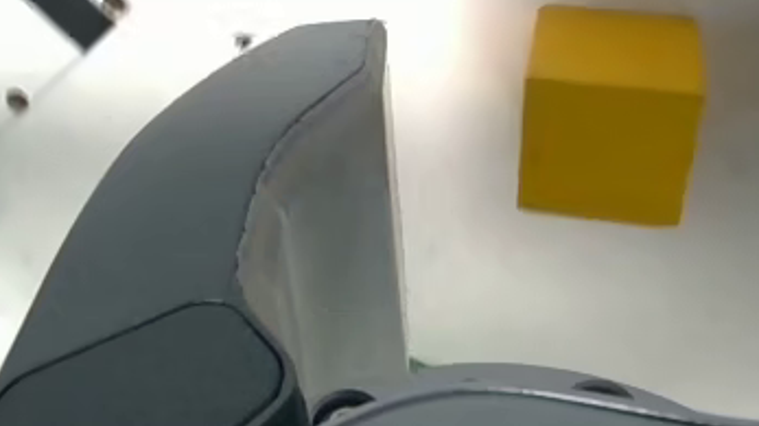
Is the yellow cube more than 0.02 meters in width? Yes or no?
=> yes
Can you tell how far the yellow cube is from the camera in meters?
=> It's about 0.193 meters away.
